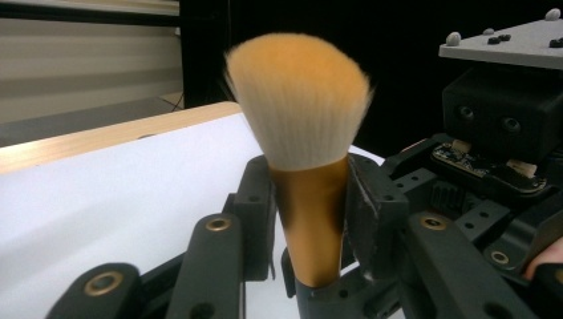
For my depth test, please say which of the point at (223,233) and the point at (506,202) is the farther object.
[1] the point at (223,233) [2] the point at (506,202)
Answer: [2] the point at (506,202)
does the camera sit more than 190cm from the point at (0,75)
[1] Yes [2] No
Answer: [2] No
How far away from the viewer does the point at (167,41) sit?
[1] 26.4cm [2] 87.3cm [3] 48.0cm [4] 159.0cm
Answer: [4] 159.0cm
Is the point at (150,278) less than 2.7cm from the camera?
[1] No [2] Yes
Answer: [1] No
Please report the distance between the lens and the point at (1,76).
[1] 171.1cm [2] 110.0cm
Answer: [2] 110.0cm
More than 20cm between the camera and the point at (142,188)?
[1] No [2] Yes
Answer: [2] Yes
What is the distance between the point at (167,41) and the point at (142,188), measured point to point?
[1] 151.5cm [2] 93.0cm
Answer: [1] 151.5cm
